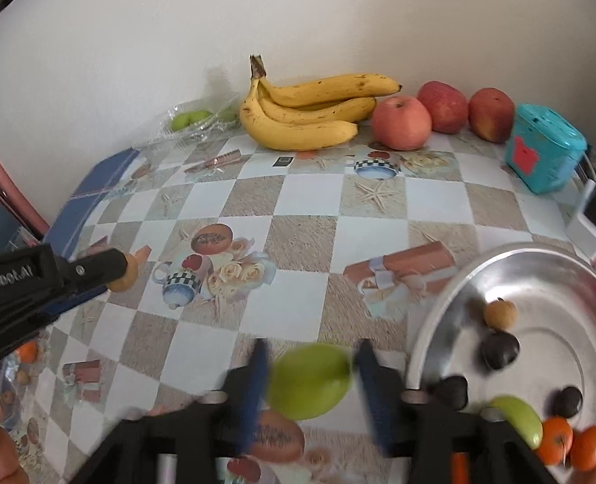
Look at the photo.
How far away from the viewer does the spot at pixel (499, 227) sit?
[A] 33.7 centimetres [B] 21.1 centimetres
[B] 21.1 centimetres
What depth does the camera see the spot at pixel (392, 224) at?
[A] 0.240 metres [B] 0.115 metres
[A] 0.240 metres
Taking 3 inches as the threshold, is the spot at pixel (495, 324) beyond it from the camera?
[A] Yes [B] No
[A] Yes
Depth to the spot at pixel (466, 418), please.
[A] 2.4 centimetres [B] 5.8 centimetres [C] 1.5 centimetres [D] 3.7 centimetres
[B] 5.8 centimetres
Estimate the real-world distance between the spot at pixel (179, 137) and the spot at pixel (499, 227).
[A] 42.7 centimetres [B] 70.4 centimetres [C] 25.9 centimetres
[A] 42.7 centimetres
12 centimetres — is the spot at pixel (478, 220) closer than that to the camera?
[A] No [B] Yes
[A] No
